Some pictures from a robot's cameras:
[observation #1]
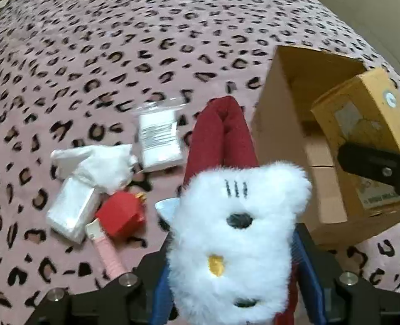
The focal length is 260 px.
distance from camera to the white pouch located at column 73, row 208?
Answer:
roughly 32.8 centimeters
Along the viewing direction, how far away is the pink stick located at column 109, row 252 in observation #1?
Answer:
roughly 31.0 centimeters
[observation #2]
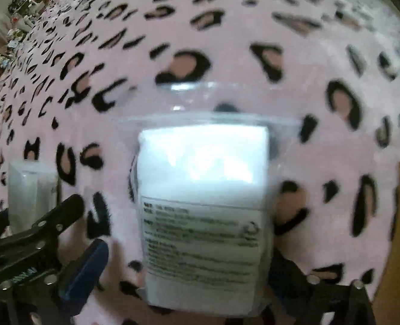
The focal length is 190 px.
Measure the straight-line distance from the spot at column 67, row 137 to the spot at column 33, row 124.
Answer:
roughly 11.0 centimeters
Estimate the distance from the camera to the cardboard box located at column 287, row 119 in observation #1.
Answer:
roughly 26.6 centimeters
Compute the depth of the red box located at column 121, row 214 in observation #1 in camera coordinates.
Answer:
roughly 31.4 centimeters
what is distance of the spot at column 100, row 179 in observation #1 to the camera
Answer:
roughly 34.6 centimeters
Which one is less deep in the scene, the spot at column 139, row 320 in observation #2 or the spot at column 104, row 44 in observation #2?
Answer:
the spot at column 139, row 320 in observation #2
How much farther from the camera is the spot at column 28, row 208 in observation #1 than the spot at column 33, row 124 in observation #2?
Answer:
16.7 centimeters
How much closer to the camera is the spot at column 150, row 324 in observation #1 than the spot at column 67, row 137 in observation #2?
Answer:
9.4 centimeters
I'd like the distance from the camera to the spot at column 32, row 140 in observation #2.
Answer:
roughly 17.9 centimeters
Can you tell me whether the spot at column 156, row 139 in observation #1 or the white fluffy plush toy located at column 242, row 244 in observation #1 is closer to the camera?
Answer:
the white fluffy plush toy located at column 242, row 244 in observation #1
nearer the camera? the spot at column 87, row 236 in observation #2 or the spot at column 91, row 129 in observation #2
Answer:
the spot at column 87, row 236 in observation #2
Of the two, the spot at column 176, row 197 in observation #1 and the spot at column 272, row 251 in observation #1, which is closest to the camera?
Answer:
the spot at column 272, row 251 in observation #1
